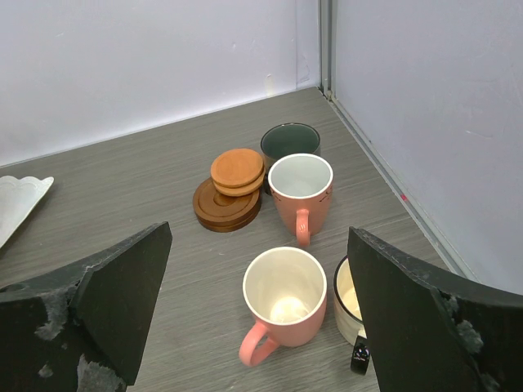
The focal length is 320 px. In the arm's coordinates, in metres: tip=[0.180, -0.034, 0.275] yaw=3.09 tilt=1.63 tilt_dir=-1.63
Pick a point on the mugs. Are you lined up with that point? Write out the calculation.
Mugs: pixel (282, 298)
Where the gripper would land if lowered vertically: (302, 381)
Error right in the picture ~ -0.015 m
Error up in the picture ~ 0.080 m
Picture right, in the arm's axes = (cos(yaw), sin(yaw)) = (cos(3.09), sin(3.09)) = (-0.999, 0.052)
Picture up, in the arm's axes = (-sin(yaw), cos(yaw)) = (-0.052, -0.999)
Move = error right * picture right + error up * picture up = -0.015 * (-0.999, 0.052) + 0.080 * (-0.052, -0.999) = (0.011, -0.081) m
Goal = tip + move = (0.180, -0.034) + (0.011, -0.081) = (0.191, -0.115) m
Distance to move = sqrt(0.011**2 + (-0.081)**2) = 0.082 m
Lined up (within 0.02 m)? 0.082 >= 0.02, so no
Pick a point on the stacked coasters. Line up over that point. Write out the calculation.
Stacked coasters: pixel (231, 184)
Where the gripper would land if lowered vertically: (302, 381)
Error right in the picture ~ -0.088 m
Error up in the picture ~ 0.269 m
Picture right, in the arm's axes = (cos(yaw), sin(yaw)) = (cos(3.09), sin(3.09)) = (-0.999, 0.052)
Picture up, in the arm's axes = (-sin(yaw), cos(yaw)) = (-0.052, -0.999)
Move = error right * picture right + error up * picture up = -0.088 * (-0.999, 0.052) + 0.269 * (-0.052, -0.999) = (0.074, -0.273) m
Goal = tip + move = (0.180, -0.034) + (0.074, -0.273) = (0.254, -0.307) m
Distance to move = sqrt(0.074**2 + (-0.273)**2) = 0.283 m
Lined up to begin with (within 0.02 m)? 0.283 >= 0.02, so no
